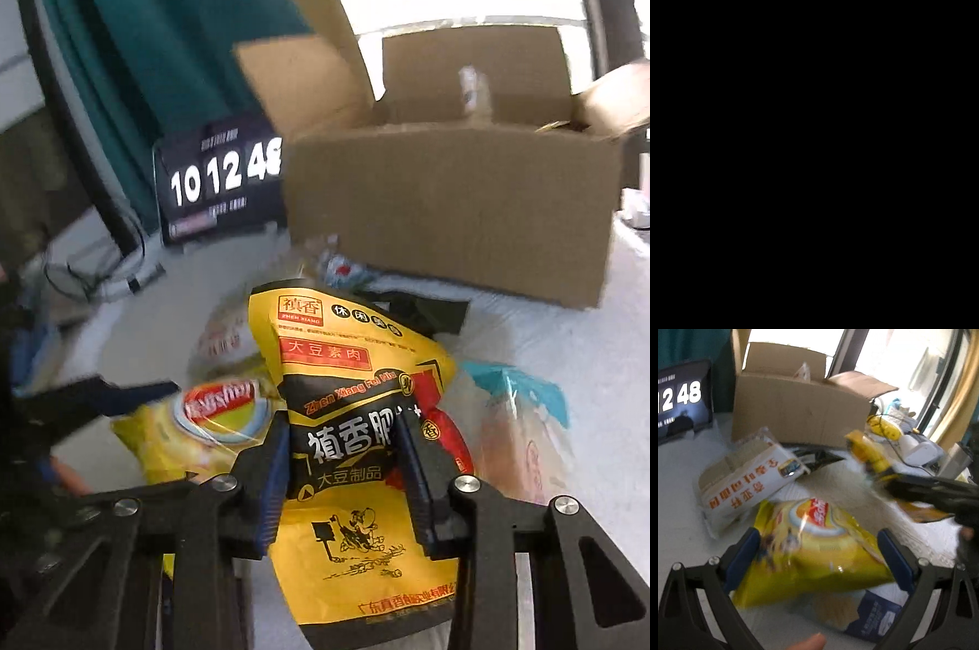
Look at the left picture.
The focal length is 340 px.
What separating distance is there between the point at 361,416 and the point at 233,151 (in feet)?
1.424

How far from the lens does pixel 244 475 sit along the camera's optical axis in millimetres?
82

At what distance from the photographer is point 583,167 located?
0.483 ft

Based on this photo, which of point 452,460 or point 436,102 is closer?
point 452,460

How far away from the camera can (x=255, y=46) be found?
0.803ft

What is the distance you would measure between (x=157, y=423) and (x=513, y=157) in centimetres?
25.7

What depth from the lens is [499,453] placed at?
99 mm

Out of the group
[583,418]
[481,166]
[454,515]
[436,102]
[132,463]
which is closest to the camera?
[454,515]

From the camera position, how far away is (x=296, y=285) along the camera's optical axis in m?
0.130

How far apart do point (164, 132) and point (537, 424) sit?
0.662m

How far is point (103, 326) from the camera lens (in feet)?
1.335

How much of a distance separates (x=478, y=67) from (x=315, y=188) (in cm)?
30.3

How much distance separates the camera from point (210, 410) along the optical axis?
0.157 m

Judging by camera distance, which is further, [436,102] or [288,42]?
[436,102]

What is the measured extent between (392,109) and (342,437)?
0.454m

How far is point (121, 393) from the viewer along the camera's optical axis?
0.593 feet

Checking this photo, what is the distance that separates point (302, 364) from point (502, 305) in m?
0.188

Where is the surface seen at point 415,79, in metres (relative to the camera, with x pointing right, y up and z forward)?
(0.118, 0.336, 0.361)

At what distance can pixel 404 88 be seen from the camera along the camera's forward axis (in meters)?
0.375

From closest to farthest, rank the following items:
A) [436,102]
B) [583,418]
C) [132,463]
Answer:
[583,418], [132,463], [436,102]

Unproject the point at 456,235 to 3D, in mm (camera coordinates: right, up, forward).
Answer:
(92, 64, 221)

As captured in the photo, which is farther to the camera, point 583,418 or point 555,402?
point 583,418

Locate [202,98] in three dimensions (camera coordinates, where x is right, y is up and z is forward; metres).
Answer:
(-0.188, 0.341, 0.403)
